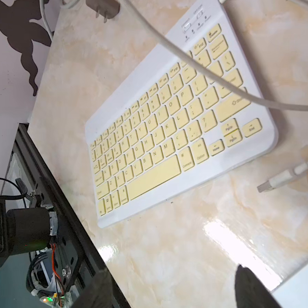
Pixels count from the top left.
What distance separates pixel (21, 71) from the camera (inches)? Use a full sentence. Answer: In this image, the depth of pixel (21, 71) is roughly 22.5 inches.
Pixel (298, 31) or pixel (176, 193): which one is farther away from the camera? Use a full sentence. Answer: Looking at pixel (298, 31) and pixel (176, 193), the one further back is pixel (176, 193).
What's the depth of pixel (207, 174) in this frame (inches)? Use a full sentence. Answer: Pixel (207, 174) lies at roughly 8.1 inches from the camera.
